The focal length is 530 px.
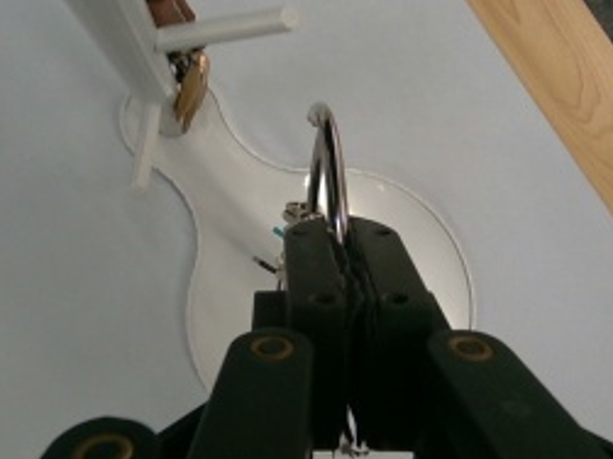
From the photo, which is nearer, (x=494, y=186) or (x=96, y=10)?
(x=96, y=10)

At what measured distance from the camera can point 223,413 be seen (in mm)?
59

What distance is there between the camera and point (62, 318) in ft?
0.992

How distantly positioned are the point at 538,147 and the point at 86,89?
27.7cm

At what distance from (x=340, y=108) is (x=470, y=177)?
0.298 ft

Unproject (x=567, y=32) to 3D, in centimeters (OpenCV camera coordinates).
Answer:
(17.9, -13.5, 36.7)

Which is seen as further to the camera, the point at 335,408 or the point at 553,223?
the point at 553,223

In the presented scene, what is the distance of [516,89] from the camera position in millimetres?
337

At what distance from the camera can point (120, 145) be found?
12.09 inches

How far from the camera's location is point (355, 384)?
0.085 m

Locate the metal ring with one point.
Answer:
[326, 164]

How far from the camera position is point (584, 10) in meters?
0.370

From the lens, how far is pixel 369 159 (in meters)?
0.324

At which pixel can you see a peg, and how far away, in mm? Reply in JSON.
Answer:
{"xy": [233, 25], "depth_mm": 162}

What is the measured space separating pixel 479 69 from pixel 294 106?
119 millimetres

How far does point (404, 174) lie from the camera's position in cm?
32.7

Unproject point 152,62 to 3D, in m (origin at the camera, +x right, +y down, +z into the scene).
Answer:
(-0.053, -0.058, 0.183)

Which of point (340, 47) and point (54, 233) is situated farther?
point (340, 47)

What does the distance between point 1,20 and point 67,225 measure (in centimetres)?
12.4
